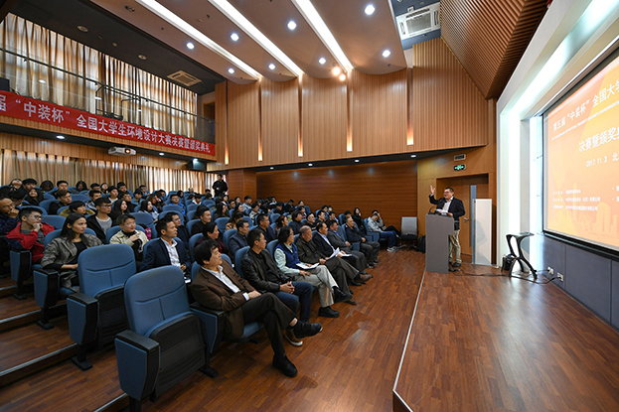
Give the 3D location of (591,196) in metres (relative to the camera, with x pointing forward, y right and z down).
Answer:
(2.74, 2.92, -0.10)

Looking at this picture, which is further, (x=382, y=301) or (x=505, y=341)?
(x=382, y=301)

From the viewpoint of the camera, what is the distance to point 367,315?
3.05 m

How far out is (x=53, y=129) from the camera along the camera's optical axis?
6145 millimetres

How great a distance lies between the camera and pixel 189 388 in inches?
72.9

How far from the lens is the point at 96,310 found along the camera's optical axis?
1.85 metres

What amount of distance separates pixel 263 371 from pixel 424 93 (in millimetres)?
6885

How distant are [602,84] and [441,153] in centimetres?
435

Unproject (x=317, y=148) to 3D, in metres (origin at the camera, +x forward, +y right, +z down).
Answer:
(8.13, 0.24, -1.77)

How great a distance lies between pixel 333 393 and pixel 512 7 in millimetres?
4424

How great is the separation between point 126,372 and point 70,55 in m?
10.7

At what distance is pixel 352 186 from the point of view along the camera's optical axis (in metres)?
9.23

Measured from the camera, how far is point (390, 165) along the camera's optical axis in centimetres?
852

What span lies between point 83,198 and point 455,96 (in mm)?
8111

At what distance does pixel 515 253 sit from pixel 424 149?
3120 millimetres

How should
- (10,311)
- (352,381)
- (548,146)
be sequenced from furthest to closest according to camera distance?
(548,146)
(10,311)
(352,381)

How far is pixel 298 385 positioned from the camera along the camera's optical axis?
1902 millimetres

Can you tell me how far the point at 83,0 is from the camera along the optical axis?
6.01m

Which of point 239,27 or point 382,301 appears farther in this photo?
point 239,27

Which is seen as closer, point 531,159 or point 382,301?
point 382,301

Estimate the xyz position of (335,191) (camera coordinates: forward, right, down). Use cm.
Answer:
(951, 93, -53)

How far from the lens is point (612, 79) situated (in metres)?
2.46

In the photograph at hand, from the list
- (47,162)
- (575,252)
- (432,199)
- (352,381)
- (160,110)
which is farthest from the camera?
(160,110)
